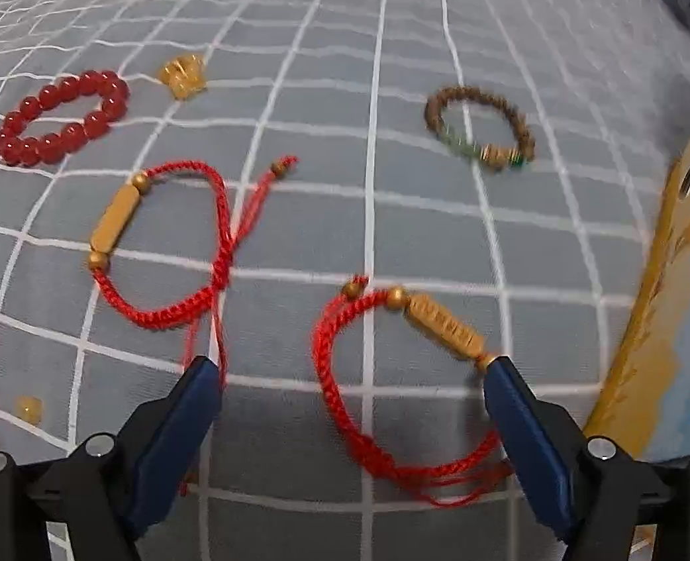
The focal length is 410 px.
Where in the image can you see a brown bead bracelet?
[482, 132]

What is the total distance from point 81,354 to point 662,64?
1.883 ft

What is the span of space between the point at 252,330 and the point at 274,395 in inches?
0.88

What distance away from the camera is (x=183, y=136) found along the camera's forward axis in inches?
6.48

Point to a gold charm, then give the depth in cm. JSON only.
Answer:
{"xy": [181, 76], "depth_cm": 18.4}

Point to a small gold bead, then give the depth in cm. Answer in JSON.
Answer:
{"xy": [30, 410], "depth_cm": 10.8}

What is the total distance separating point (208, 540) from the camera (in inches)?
3.93

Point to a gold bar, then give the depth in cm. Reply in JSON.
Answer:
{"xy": [445, 327], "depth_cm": 13.1}

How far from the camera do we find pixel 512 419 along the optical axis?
9.2 centimetres

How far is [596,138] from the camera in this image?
0.657 ft

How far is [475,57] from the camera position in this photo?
8.95 inches

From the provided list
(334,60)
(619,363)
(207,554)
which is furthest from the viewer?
(334,60)

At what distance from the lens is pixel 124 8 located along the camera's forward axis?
0.227 m

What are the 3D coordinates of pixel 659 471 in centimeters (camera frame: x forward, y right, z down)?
(6.4, 7.1, 4.5)

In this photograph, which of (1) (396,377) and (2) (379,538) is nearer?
(2) (379,538)

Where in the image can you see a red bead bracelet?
(65, 116)

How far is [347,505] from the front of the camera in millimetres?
108

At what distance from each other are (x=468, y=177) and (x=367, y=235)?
0.192 feet

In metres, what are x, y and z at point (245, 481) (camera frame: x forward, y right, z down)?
(0.109, -0.030, 0.060)

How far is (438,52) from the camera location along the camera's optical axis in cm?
22.4

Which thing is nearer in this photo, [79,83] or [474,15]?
[79,83]

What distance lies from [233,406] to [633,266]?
18.2cm
